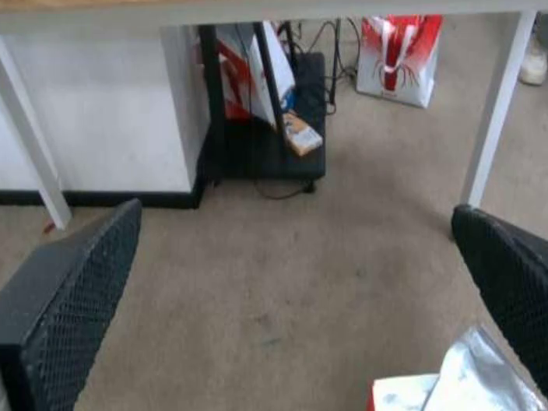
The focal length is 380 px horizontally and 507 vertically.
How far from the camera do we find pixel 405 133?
1.394 meters

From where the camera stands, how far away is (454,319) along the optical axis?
2.999 ft

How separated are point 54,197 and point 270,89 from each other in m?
0.717

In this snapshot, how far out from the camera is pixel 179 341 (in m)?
0.916

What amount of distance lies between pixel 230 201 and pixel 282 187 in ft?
0.578

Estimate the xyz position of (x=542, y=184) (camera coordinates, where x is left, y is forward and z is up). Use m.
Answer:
(-0.837, 1.183, 0.049)

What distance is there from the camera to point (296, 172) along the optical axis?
1.176 m

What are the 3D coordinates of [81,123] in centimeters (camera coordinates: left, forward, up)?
(56.7, 108.3, 18.1)

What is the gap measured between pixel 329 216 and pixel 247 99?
0.407 meters

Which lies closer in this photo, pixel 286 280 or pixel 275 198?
pixel 286 280

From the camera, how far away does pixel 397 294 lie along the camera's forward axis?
0.968 metres

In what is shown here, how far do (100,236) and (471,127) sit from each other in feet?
5.031

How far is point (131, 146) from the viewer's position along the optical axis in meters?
1.113

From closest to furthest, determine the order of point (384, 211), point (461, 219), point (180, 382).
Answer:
point (461, 219), point (180, 382), point (384, 211)

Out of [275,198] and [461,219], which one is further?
[275,198]

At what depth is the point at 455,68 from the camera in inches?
65.88

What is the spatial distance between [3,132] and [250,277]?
84.3 centimetres

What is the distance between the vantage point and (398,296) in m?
0.965

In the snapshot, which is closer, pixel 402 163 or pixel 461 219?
pixel 461 219

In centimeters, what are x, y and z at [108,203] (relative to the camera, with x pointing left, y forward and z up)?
(54.5, 122.1, 0.5)

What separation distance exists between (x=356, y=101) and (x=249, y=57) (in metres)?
0.607

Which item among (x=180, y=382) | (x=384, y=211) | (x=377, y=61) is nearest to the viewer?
(x=180, y=382)

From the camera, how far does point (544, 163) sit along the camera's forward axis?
4.101ft
